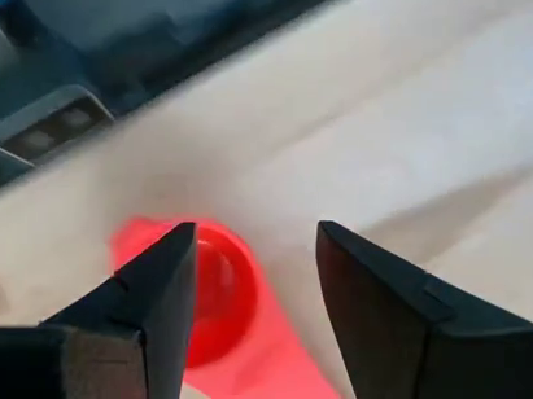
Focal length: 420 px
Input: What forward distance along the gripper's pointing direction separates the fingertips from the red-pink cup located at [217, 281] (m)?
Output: 0.056 m.
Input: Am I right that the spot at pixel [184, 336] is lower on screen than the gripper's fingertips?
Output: Yes.
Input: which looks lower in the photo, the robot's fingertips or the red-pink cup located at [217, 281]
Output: The red-pink cup located at [217, 281].
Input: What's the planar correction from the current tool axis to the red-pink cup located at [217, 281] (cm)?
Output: Left by 1.3 cm, down by 5.4 cm.
